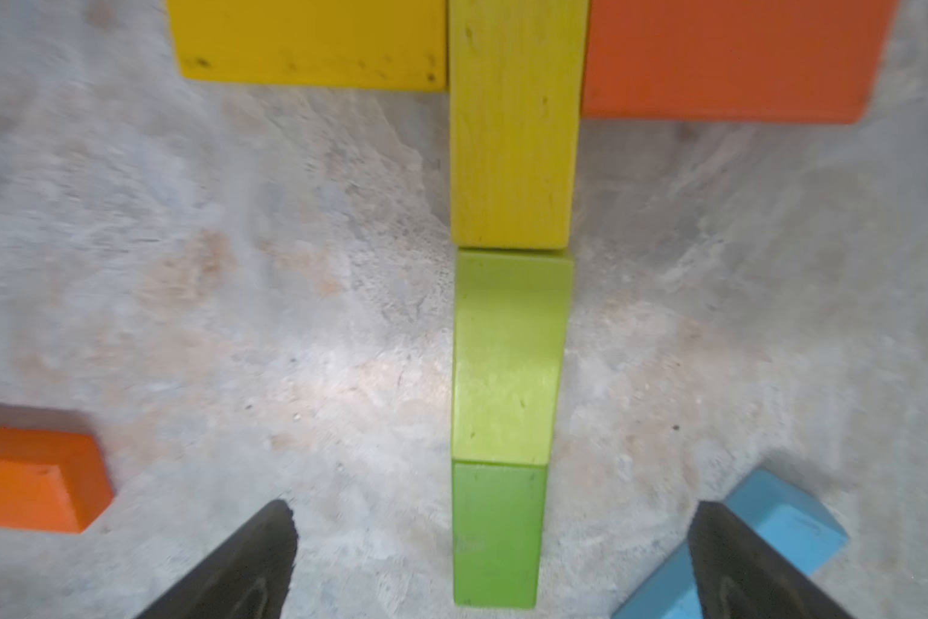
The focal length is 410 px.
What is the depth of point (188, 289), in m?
0.12
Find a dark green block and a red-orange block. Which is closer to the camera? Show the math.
Dark green block: pixel (499, 495), depth: about 12.8 cm
Red-orange block: pixel (733, 34), depth: about 8.5 cm
Compare the depths: 8.5 < 12.8
Answer: red-orange block
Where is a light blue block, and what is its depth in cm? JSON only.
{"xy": [785, 515], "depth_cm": 12.6}
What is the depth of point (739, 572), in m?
0.08
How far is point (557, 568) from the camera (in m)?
0.16
